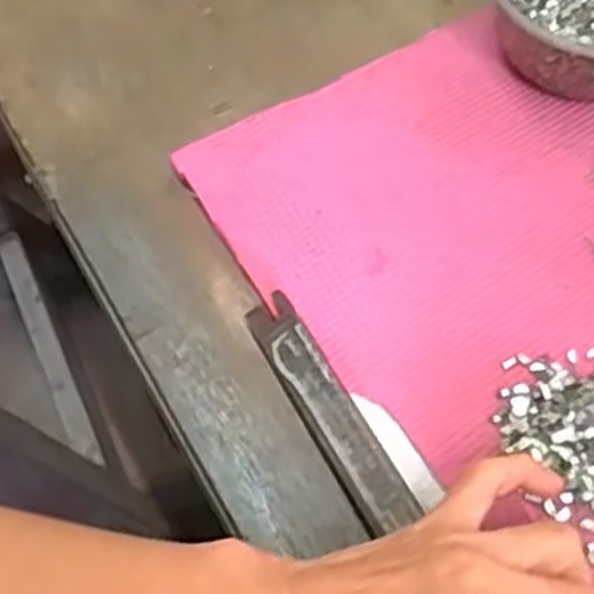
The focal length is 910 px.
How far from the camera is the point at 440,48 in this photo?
476mm

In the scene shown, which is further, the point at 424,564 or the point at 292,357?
the point at 292,357

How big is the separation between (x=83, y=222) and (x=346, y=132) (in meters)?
0.134

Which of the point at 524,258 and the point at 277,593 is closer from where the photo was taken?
the point at 277,593

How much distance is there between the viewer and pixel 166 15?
50.3 centimetres

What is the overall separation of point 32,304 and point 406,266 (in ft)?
2.290

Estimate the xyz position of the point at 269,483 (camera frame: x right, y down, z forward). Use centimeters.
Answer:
(-1.1, 7.8, 38.9)

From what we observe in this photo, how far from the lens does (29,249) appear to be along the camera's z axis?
113.9cm

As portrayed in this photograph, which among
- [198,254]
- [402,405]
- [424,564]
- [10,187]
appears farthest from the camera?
[10,187]

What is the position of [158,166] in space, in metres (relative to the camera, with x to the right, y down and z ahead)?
(-0.069, -0.065, 0.457)

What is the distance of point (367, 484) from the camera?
1.202 feet

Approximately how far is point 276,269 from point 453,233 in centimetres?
8.5

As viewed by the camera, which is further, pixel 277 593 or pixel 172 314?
pixel 172 314

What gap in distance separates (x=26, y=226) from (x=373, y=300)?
79.0 cm

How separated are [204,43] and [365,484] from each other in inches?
10.16

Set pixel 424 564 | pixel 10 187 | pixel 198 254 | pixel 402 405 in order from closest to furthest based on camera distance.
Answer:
pixel 424 564 → pixel 402 405 → pixel 198 254 → pixel 10 187

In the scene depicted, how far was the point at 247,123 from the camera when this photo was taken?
0.453 m

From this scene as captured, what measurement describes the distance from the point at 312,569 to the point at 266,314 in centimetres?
12.8

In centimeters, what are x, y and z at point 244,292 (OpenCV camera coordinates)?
(-2.4, -0.2, 42.5)

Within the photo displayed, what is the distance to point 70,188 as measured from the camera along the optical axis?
0.456 metres

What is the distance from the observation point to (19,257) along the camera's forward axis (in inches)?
41.03

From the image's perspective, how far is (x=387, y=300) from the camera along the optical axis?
411mm

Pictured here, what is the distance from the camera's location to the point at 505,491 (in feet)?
1.105
